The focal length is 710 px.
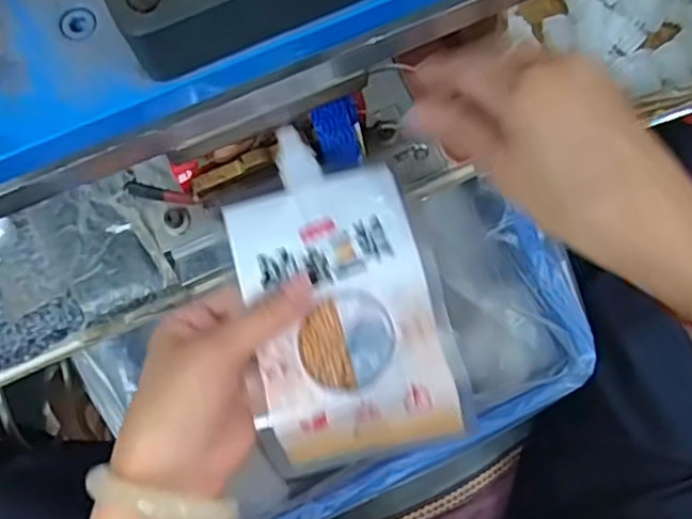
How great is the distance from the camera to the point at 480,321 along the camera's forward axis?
632 mm

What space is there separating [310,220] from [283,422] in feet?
0.341

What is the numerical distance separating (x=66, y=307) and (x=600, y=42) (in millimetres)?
364

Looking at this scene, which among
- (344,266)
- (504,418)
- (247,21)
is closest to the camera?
(247,21)

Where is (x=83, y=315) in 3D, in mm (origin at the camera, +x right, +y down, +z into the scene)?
(-160, 34, 431)

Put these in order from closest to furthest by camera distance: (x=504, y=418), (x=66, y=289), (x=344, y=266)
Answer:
(x=344, y=266) → (x=66, y=289) → (x=504, y=418)

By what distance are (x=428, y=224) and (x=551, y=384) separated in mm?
176

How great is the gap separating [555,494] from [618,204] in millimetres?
377

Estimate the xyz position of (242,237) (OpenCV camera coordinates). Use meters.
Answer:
(-0.054, -0.012, 0.371)

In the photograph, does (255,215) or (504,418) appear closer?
(255,215)

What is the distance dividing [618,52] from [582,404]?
278 mm

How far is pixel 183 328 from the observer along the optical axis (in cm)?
35.4

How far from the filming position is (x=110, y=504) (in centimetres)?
31.4

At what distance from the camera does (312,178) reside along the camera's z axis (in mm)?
372

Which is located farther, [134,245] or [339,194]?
[134,245]

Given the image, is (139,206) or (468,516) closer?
(139,206)

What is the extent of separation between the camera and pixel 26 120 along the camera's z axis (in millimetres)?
205

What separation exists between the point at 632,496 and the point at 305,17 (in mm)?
473

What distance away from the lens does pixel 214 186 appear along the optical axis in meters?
0.395

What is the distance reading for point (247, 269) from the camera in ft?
1.203

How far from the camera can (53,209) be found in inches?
17.31

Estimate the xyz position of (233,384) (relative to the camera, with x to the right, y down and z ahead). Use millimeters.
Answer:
(-53, 59, 336)

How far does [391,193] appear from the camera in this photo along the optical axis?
14.53 inches
